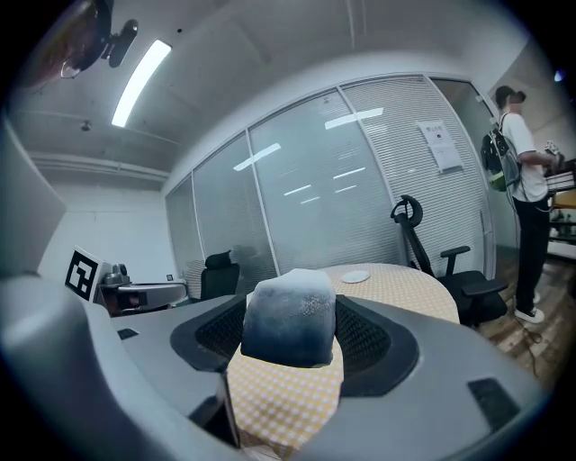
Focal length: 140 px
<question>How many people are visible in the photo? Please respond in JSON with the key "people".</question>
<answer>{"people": 1}</answer>
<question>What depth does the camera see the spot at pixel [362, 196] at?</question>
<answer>The camera is 38.1 inches from the spot at pixel [362, 196].</answer>
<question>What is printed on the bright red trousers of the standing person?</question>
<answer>The trousers are black, not red.</answer>
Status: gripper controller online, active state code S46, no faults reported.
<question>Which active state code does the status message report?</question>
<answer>The status message reports the active state code S46.</answer>
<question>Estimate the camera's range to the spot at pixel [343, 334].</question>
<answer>Somewhere near 2.9 inches.</answer>
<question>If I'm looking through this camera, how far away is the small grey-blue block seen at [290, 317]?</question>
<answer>Looks like 3.2 inches.</answer>
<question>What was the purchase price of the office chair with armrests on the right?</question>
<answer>The price of the chair cannot be determined from the photo.</answer>
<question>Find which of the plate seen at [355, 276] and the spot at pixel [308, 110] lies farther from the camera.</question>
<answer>The spot at pixel [308, 110] is further away.</answer>
